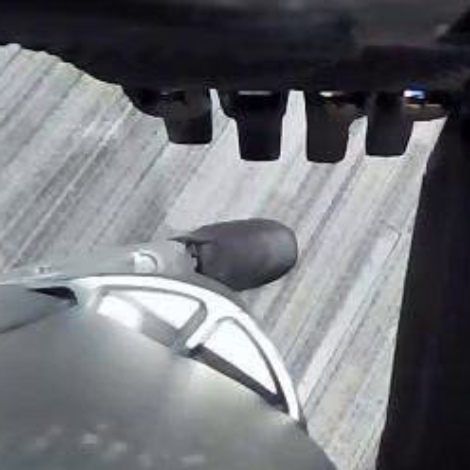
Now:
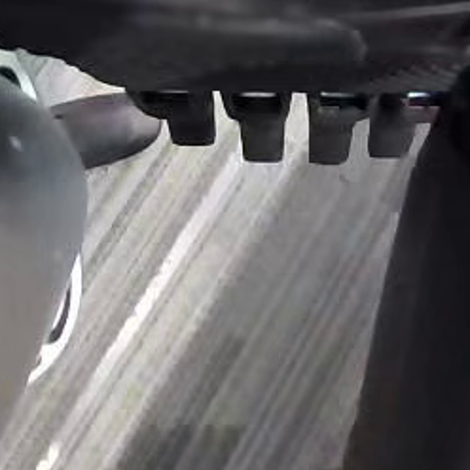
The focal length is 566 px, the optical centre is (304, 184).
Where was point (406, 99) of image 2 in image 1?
on the gripper
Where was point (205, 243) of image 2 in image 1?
[336, 374]
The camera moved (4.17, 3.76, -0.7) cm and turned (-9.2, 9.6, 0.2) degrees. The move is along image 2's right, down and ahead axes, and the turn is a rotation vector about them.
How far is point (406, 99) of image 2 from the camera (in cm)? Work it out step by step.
Same point in image 1: it moves with the camera, so can't triangulate
Depth by eye ≈ 12.1 cm
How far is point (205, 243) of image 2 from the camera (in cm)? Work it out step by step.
Same point in image 1: (336, 374)
Lens distortion: small
With the camera's turn undone = (336, 374) rotated by (9.2, -9.6, -0.2) degrees = (242, 278)
Disparity in x = 242 − 205 = 37 px
Pixels from centre = 242 − 304 = -62 px
Depth = (focal length × move right − pixels from centre × move ahead) ÷ disparity = (566 × 4.17 − (-62) × (-0.7)) ÷ 37 = (2360.22 − 43.4) ÷ 37 = 2316.82 ÷ 37 = 62.6 cm
